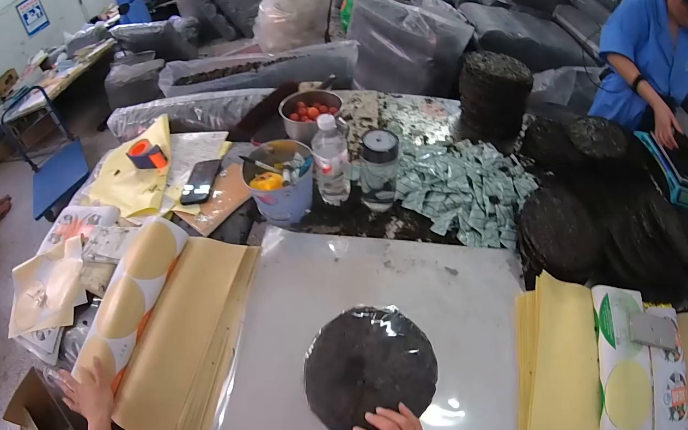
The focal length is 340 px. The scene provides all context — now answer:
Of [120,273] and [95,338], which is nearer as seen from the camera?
[95,338]

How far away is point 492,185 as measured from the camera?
0.719 meters

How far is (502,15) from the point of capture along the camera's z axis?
1.591 m

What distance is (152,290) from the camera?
558 mm

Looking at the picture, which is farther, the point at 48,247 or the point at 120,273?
the point at 48,247

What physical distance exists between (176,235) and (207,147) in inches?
13.33

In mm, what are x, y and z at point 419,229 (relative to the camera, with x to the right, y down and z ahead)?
(163, 29, 709)

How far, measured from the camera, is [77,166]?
5.769 feet

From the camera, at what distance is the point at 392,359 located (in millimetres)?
445

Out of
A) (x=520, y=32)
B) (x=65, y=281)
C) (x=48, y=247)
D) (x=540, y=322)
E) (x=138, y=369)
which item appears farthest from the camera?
(x=520, y=32)

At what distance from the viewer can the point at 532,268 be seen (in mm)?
615

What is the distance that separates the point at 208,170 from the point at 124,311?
423 millimetres

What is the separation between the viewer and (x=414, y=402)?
1.378 ft

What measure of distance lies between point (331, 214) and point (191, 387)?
0.452 meters

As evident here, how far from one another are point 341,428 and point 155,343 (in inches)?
13.99

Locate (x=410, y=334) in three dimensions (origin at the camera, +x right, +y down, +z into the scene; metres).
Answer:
(0.100, 0.172, 0.463)

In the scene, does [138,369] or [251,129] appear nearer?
[138,369]

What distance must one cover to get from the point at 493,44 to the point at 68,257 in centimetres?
192.3

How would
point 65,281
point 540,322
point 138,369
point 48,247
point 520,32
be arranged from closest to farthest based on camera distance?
point 138,369
point 540,322
point 65,281
point 48,247
point 520,32

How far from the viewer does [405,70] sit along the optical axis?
1596 mm

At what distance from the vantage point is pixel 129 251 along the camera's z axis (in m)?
0.580

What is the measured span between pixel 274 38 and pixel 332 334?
2.296m

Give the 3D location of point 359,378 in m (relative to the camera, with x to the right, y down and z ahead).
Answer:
(0.025, 0.228, 0.431)
